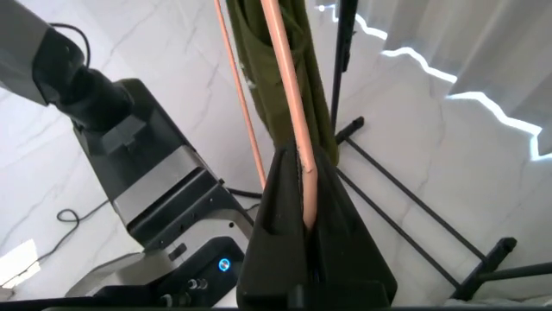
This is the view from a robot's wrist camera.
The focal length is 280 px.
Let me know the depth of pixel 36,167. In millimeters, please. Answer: 1401 millimeters
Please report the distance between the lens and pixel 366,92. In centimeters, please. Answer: 138.0 centimeters
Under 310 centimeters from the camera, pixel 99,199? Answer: yes
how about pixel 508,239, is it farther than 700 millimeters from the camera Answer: yes
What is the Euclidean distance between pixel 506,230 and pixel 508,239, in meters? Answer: 0.062 meters
